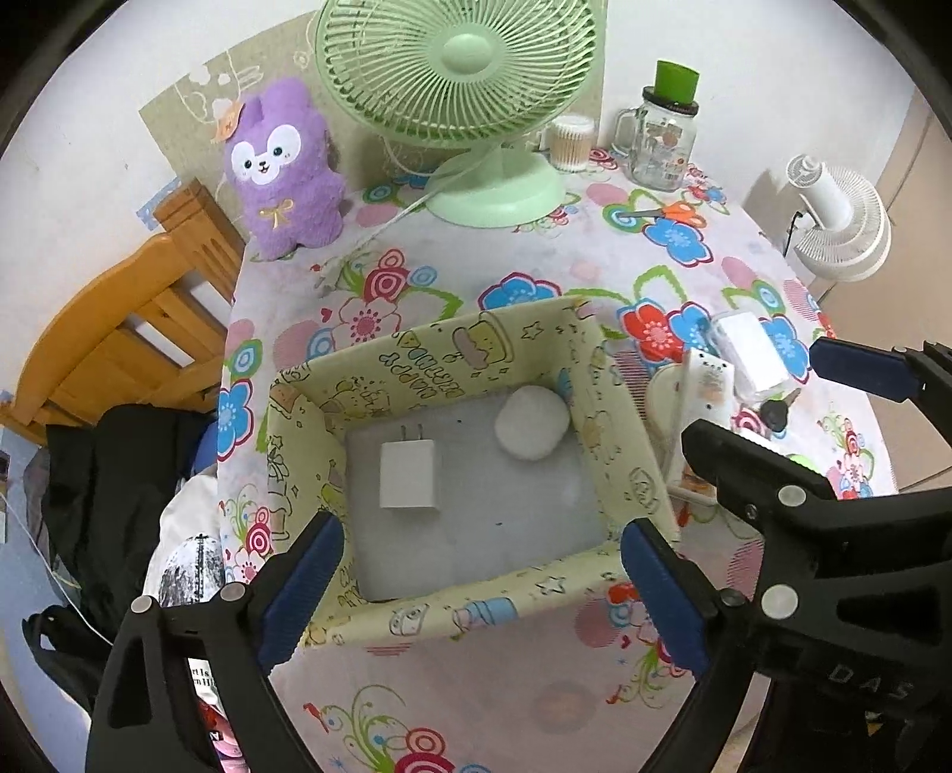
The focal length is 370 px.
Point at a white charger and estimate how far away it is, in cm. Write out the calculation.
Pixel: (407, 474)
Endpoints: (409, 440), (409, 511)
Size in the image = 511 - 440 = 71 px
Real size ≈ 4.8 cm
Distance from the camera = focal length × real size / size in the image = 370 × 4.8 / 71 = 25.0 cm
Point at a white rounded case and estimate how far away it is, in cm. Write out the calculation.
Pixel: (531, 422)
Endpoints: (510, 455), (553, 392)
Size in the image = √((553 - 510)² + (455 - 392)²) = 76 px
Real size ≈ 5.5 cm
Distance from the camera = focal length × real size / size in the image = 370 × 5.5 / 76 = 26.8 cm
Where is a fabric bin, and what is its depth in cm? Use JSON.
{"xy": [619, 417], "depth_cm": 17.9}
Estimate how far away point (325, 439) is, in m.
0.239
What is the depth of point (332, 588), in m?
0.187
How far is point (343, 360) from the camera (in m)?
0.201
